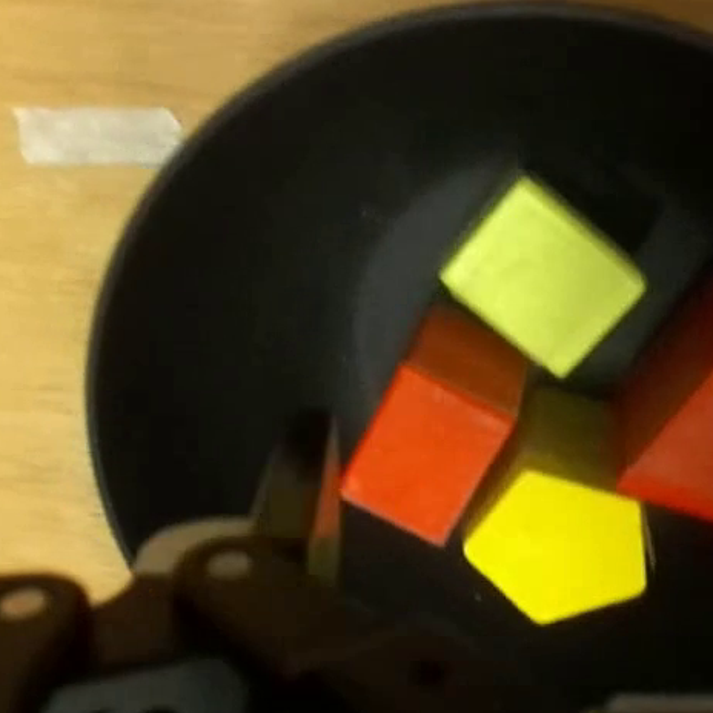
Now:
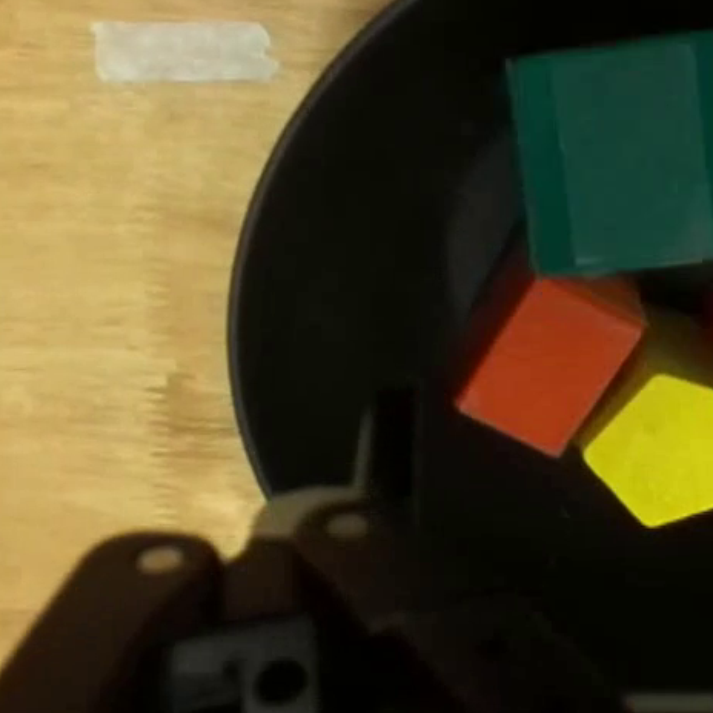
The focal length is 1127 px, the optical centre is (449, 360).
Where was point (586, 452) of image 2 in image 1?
[467, 545]
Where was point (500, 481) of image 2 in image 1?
[408, 560]
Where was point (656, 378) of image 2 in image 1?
[526, 475]
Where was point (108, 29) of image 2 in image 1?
[30, 114]
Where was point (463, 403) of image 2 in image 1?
[345, 489]
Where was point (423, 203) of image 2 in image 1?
[323, 286]
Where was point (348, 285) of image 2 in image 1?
[238, 367]
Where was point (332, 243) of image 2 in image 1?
[212, 330]
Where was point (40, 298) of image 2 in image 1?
out of view
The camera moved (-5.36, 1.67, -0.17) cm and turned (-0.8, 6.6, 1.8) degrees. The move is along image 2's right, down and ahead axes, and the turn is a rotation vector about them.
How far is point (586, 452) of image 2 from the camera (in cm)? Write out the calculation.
Same point in image 1: (467, 545)
Lens distortion: small
Corrected for the turn = (467, 545) rotated by (0.8, -6.6, -1.8) degrees = (343, 531)
Shift in x = 343 − 586 = -243 px
Pixels from centre = 343 − 449 = -106 px
Depth = (focal length × move right − pixels from centre × move ahead) / shift = (1127 × (-5.36) − (-106) × (-0.17)) / (-243) = (-6040.72 − 18.02) / (-243) = -6058.74 / (-243) = 24.9 cm
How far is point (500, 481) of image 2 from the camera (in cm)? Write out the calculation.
Same point in image 1: (408, 560)
Lens distortion: small
Corrected for the turn = (408, 560) rotated by (0.8, -6.6, -1.8) degrees = (283, 549)
Shift in x = 283 − 500 = -217 px
Pixels from centre = 283 − 449 = -166 px
Depth = (focal length × move right − pixels from centre × move ahead) / shift = (1127 × (-5.36) − (-166) × (-0.17)) / (-217) = (-6040.72 − 28.22) / (-217) = -6068.94 / (-217) = 28.0 cm
